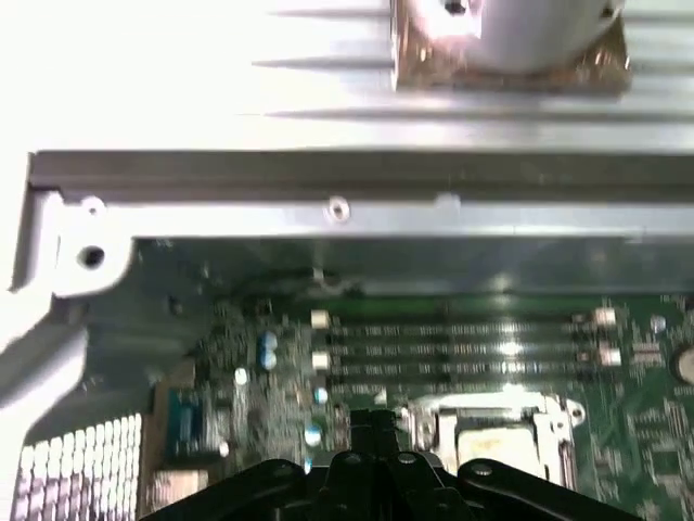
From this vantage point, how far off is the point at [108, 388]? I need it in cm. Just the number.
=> 13.4
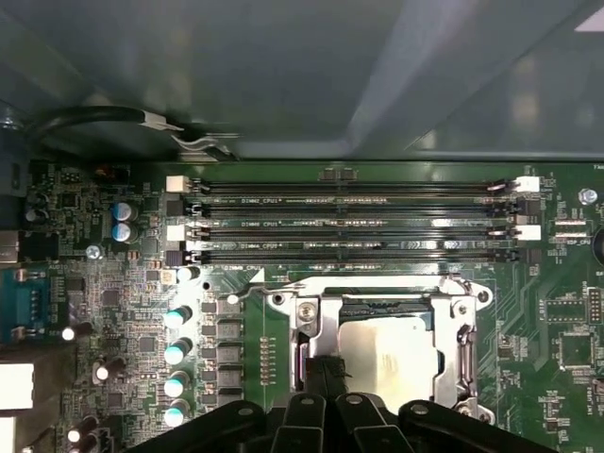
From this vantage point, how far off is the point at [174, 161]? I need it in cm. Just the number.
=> 16.9
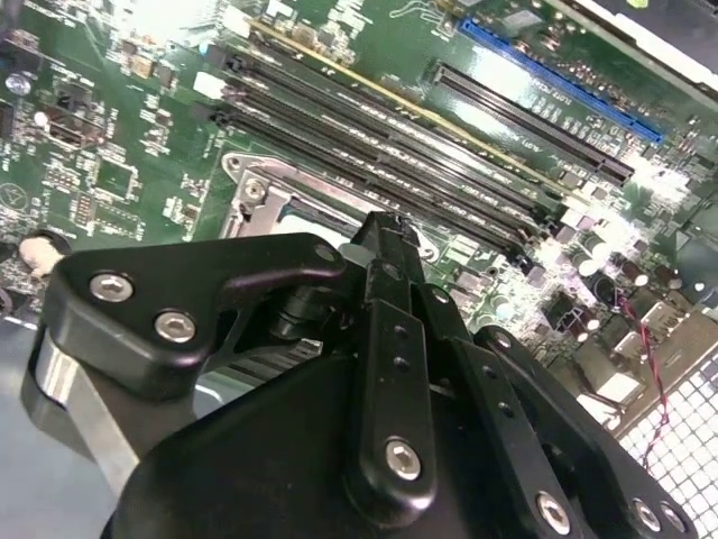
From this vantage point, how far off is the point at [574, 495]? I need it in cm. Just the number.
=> 8.7
